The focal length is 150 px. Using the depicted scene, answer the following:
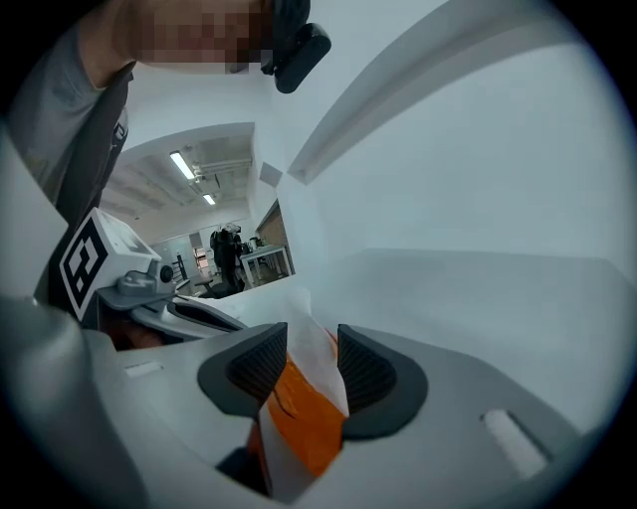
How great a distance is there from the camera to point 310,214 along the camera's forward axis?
1.41m

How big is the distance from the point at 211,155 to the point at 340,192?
3.76 m

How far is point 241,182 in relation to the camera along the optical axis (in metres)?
4.80

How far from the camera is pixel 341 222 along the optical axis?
1087 millimetres

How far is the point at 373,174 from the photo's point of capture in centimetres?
71.5

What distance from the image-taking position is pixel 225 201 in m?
5.79

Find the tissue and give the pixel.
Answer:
(317, 343)

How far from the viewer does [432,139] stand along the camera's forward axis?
0.41 meters

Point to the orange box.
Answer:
[304, 423]

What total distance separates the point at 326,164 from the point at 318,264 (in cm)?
90.8

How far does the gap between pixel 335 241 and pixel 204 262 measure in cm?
686.0

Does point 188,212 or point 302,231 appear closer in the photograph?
point 302,231

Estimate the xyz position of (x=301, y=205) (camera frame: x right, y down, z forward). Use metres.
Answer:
(-0.146, -0.435, 1.375)

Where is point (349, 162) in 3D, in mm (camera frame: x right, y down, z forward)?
(202, -543, 830)

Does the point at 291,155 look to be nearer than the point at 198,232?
Yes

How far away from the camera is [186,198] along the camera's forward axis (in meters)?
4.80

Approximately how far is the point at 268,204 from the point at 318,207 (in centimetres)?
166.5

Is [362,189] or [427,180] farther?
[362,189]

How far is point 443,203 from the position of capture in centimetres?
46.3
